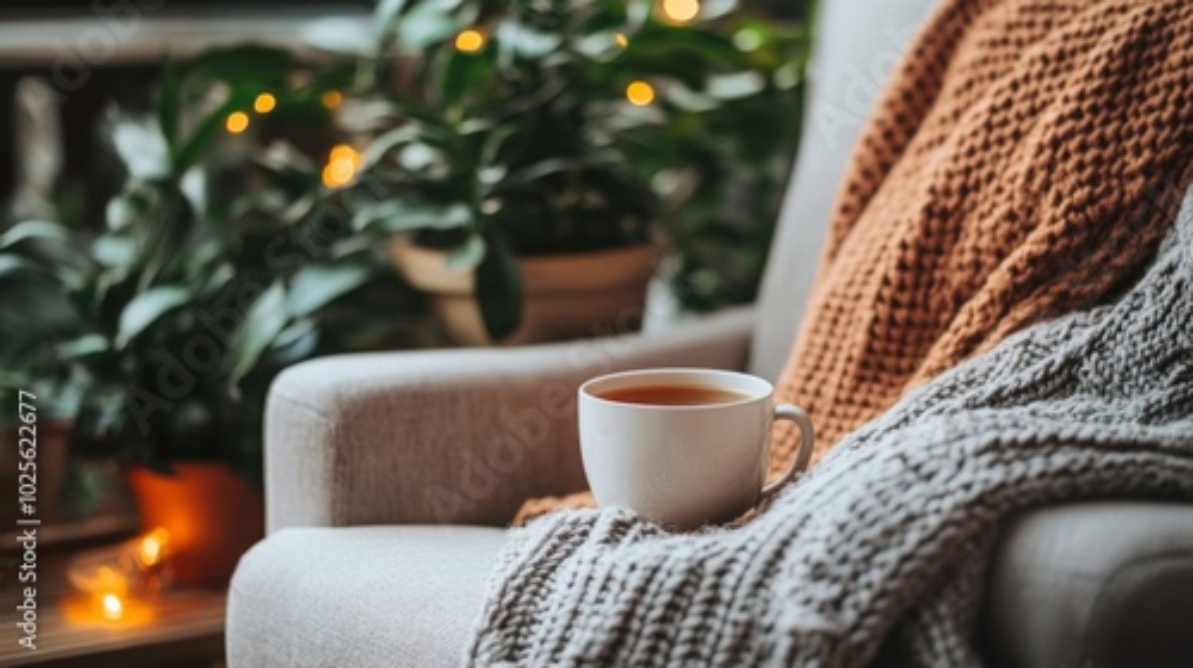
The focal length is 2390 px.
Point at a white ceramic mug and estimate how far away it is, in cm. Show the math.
Location: (683, 447)
Edge pixels: (580, 444), (812, 447)
Apparent span = √((812 − 580)² + (447 − 444)²) = 232 px
Physical span ≈ 12.4 cm
Depth = focal length × physical span ÷ apparent span = 2390 × 12.4 ÷ 232 = 127.7 cm
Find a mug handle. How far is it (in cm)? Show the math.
Location: (802, 444)
Edge pixels: (774, 492), (802, 409)
Apparent span = √((802 − 774)² + (492 − 409)²) = 88 px
Physical span ≈ 4.9 cm
Depth = focal length × physical span ÷ apparent span = 2390 × 4.9 ÷ 88 = 133.1 cm
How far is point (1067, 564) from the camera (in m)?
1.140
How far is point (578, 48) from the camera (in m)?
1.765
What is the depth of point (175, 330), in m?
1.706
